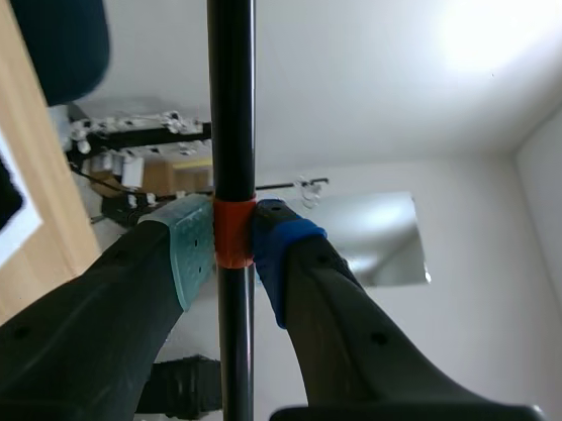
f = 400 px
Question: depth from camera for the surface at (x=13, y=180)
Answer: 34.8 centimetres

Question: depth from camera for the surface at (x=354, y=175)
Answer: 274.9 centimetres

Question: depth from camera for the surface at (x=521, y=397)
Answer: 230.2 centimetres

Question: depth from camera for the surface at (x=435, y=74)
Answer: 182.5 centimetres

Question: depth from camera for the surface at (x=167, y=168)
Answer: 232.1 centimetres

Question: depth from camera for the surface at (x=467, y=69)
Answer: 180.9 centimetres

